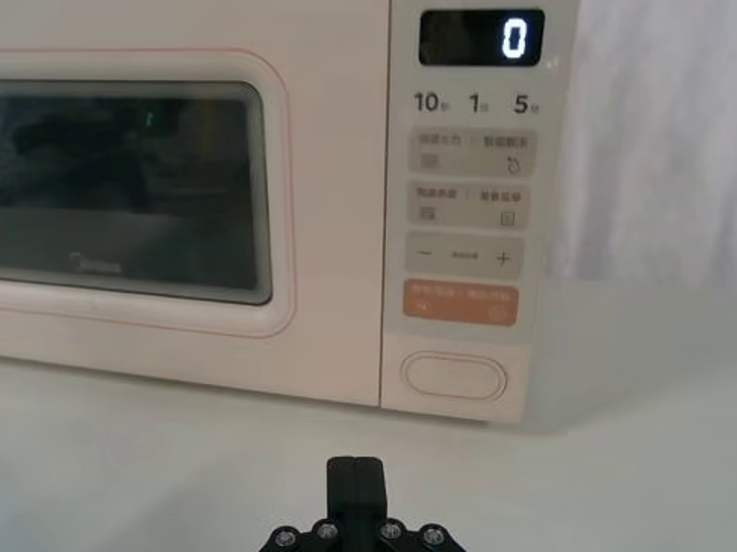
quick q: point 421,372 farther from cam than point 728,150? No
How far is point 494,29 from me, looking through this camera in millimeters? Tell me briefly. Approximately 256 mm.
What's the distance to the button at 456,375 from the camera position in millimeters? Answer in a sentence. I'd estimate 334 mm.
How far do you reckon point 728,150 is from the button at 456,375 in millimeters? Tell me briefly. Roughly 394 mm.
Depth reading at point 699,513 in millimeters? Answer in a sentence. Point 699,513 sits about 309 mm away.
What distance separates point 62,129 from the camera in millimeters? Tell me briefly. Close to 313 mm.
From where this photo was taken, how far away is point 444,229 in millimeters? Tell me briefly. About 299 mm from the camera.
